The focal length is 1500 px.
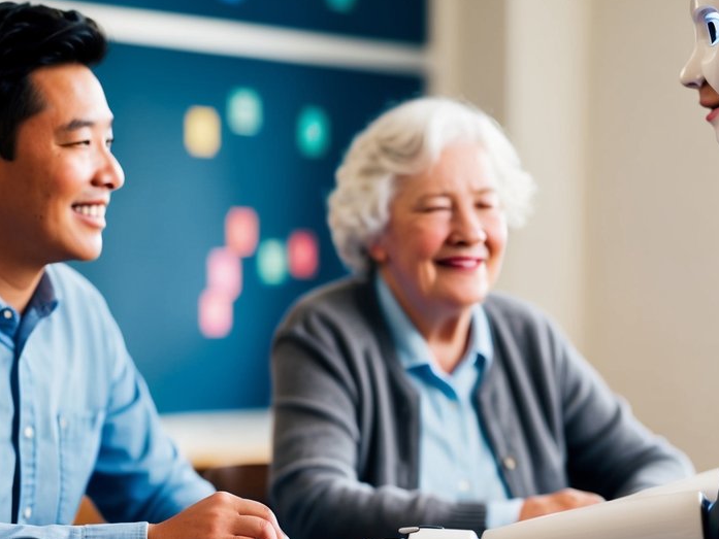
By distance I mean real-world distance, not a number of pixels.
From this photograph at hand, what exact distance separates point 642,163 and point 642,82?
11.0 inches

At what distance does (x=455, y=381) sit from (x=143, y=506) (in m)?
0.65

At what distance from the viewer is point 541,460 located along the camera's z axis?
2.77 meters

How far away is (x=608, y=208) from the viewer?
5299mm

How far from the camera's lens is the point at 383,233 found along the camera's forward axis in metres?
2.89

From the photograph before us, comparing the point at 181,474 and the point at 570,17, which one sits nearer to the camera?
the point at 181,474

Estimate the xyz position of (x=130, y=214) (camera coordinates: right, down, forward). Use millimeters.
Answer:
(-699, -167, 4624)

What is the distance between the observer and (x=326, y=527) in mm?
2458

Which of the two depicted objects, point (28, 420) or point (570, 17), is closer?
point (28, 420)

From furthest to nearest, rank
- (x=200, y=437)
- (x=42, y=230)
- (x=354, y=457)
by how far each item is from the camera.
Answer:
(x=200, y=437)
(x=354, y=457)
(x=42, y=230)

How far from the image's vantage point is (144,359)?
4.68m

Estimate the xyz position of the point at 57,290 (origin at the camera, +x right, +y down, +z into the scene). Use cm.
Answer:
(-47, 3, 236)

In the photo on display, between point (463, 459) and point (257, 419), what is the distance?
2.29 metres

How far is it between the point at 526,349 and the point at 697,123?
236 cm

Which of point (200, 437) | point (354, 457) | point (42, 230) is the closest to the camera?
point (42, 230)

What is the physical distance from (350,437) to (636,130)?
9.35ft

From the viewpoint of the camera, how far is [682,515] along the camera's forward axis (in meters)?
1.53

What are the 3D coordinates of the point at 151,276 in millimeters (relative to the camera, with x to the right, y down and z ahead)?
(-644, 23, 4675)

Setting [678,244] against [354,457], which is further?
[678,244]

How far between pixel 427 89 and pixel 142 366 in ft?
4.95

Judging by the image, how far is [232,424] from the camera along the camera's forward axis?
16.1 feet

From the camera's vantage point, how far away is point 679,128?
5.08 meters

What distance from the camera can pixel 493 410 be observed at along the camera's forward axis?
9.14ft
